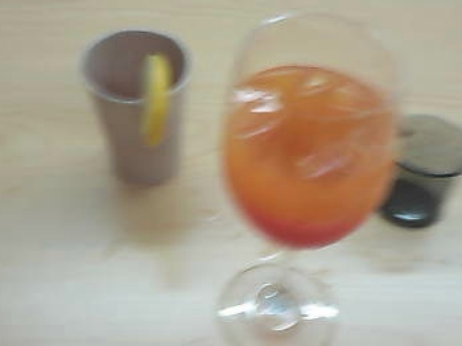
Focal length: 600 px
Input: Would the beige cylindrical cup mostly fit inside a crop of the image's right half?
Output: no
Input: Where would you grab the beige cylindrical cup, its left or right side, to pull it out toward the nearest side edge of the image?
Output: left
